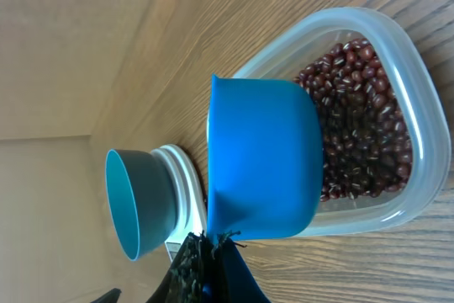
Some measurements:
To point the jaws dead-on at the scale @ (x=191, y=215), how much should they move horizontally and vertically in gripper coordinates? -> left by 0.038 metres; down by 0.179 metres
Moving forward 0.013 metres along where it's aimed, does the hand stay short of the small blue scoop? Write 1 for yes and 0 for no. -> 1
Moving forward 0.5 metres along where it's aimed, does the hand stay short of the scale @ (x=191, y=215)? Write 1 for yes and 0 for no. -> 0
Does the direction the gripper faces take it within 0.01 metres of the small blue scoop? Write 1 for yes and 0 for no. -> 0
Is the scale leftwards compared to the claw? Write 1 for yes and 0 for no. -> 1
